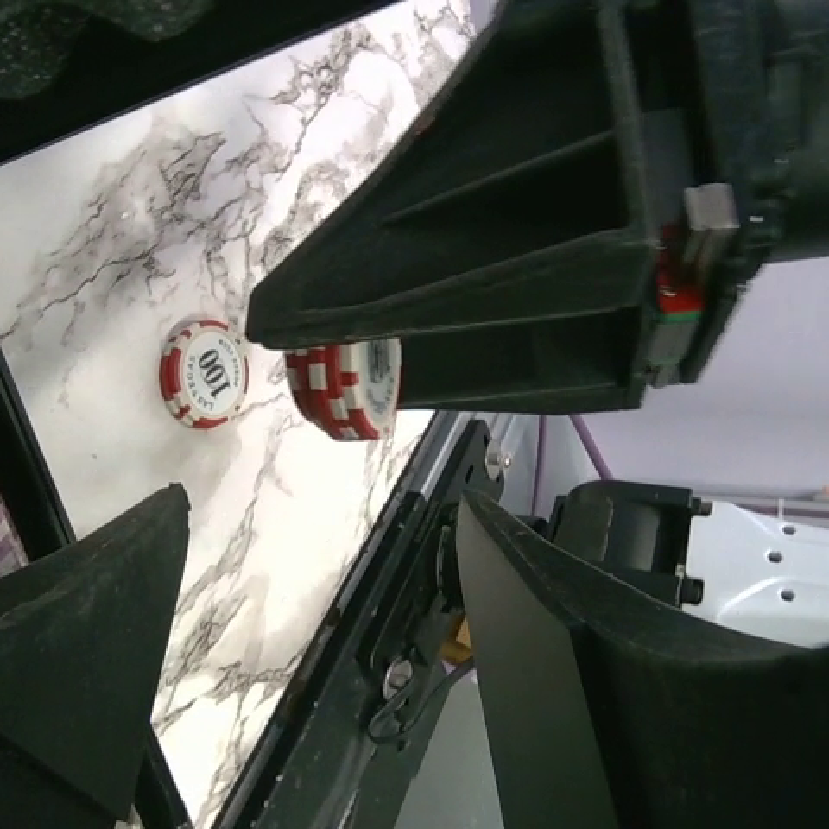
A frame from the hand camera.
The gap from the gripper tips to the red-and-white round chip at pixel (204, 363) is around 12.3 cm.
